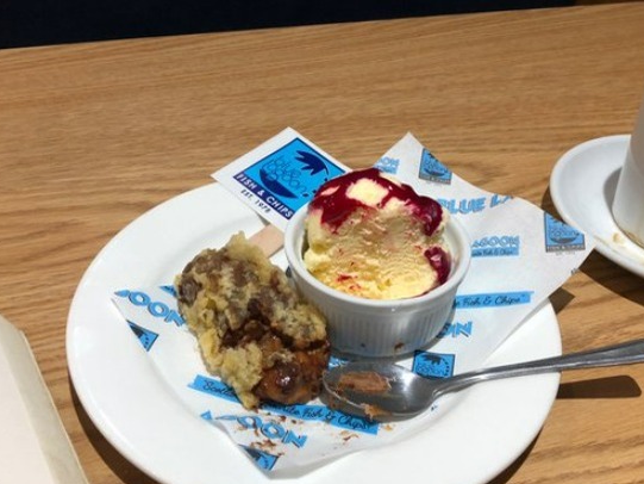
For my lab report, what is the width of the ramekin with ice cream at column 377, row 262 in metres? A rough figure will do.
Roughly 0.08 m.

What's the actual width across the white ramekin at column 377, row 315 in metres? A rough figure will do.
0.06 m, roughly.

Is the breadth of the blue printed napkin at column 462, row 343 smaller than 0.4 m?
yes

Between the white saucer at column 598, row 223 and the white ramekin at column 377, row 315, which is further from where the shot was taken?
The white saucer is more distant.

